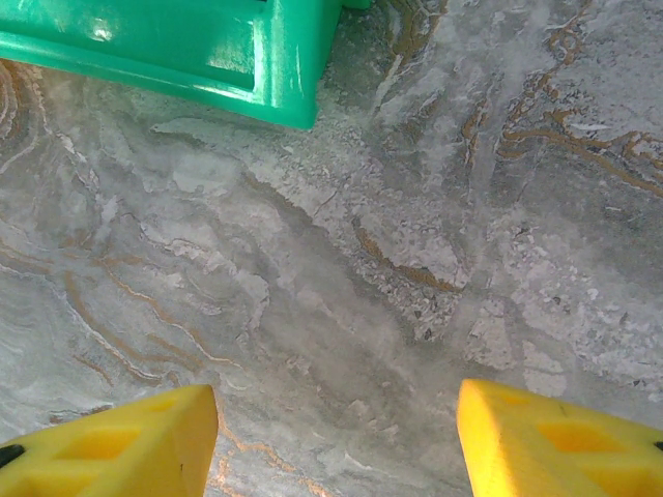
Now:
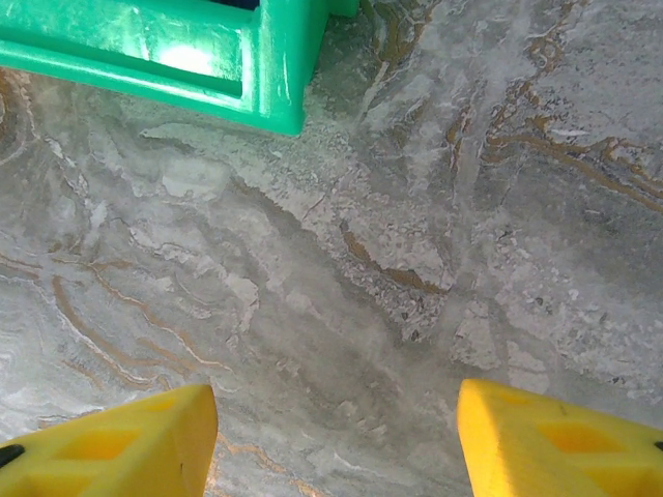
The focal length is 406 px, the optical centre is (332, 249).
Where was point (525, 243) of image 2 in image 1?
[543, 241]
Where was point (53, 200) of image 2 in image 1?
[64, 195]
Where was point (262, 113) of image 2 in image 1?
[274, 106]
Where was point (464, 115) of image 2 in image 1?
[480, 109]
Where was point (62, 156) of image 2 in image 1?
[73, 151]
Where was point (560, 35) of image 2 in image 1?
[581, 26]
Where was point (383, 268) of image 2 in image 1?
[396, 266]
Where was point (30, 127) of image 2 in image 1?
[42, 123]
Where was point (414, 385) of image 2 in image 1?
[427, 385]
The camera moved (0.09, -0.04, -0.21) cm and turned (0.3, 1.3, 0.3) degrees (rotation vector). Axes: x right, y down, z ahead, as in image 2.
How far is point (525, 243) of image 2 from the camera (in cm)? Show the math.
In image 1: (543, 241)
Lens distortion: small
Corrected for the turn = (543, 241) rotated by (-0.3, -1.3, -0.3) degrees = (531, 242)
Disparity in x = 531 - 525 = 6 px, too small to triangulate
Depth: about 12.5 cm
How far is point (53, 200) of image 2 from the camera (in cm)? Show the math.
In image 1: (64, 195)
Lens distortion: small
Corrected for the turn = (64, 195) rotated by (-0.3, -1.3, -0.3) degrees = (50, 198)
Disparity in x = 50 - 53 = -3 px, too small to triangulate
Depth: about 14.7 cm
